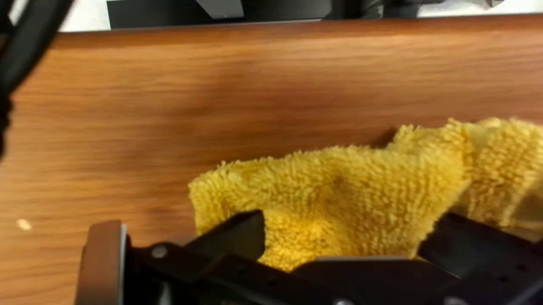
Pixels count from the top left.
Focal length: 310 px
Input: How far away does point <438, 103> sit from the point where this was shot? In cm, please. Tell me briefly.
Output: 12.1 cm from the camera.
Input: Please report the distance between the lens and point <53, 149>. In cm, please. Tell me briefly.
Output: 12.2 cm or so.
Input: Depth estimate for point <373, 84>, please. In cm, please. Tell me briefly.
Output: Looks like 11.8 cm.
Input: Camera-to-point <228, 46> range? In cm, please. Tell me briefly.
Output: Close to 11.2 cm.
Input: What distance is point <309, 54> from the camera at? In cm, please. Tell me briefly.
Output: Maybe 11.4 cm.
